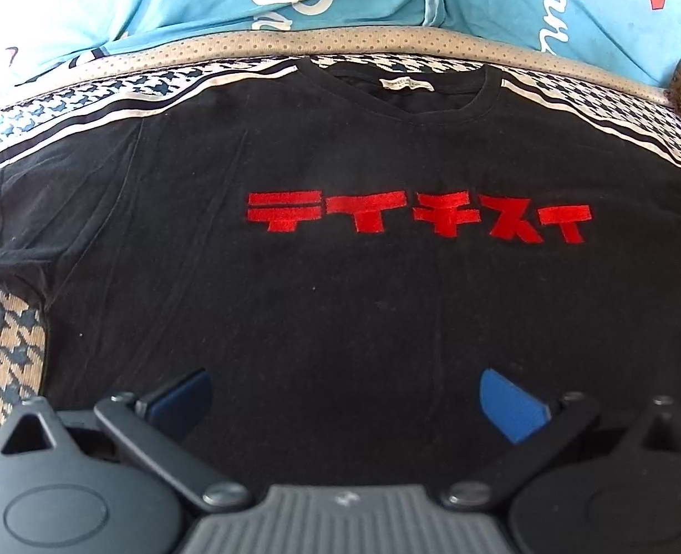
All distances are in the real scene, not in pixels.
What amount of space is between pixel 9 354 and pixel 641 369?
34.3 cm

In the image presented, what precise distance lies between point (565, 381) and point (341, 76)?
0.802ft

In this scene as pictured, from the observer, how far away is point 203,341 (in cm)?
17.5

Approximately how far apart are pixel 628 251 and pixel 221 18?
1.227ft

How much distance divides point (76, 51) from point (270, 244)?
1.010 feet

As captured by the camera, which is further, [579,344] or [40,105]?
[40,105]

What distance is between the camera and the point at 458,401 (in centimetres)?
17.1

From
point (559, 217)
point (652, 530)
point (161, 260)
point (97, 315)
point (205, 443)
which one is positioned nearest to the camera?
point (652, 530)

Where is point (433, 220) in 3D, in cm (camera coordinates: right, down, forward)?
(5.1, -3.1, 22.3)

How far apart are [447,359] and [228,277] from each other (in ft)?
0.359

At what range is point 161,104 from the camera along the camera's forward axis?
261mm

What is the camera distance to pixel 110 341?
16.9 cm

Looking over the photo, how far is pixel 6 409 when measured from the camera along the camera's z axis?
14.5 centimetres

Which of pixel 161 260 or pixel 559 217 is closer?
pixel 161 260

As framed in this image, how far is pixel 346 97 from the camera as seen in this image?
0.266m

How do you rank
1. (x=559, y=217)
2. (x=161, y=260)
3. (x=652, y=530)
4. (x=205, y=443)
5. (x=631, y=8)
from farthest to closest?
(x=631, y=8) > (x=559, y=217) > (x=161, y=260) > (x=205, y=443) > (x=652, y=530)

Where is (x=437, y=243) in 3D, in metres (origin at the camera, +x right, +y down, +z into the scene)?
(0.051, -0.017, 0.215)

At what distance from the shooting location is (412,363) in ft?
0.587

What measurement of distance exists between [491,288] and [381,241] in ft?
0.204

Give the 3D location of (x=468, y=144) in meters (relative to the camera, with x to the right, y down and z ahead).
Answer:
(0.085, -0.088, 0.257)

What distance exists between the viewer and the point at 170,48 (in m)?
0.294

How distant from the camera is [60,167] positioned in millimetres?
217

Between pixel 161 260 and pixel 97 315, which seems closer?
pixel 97 315
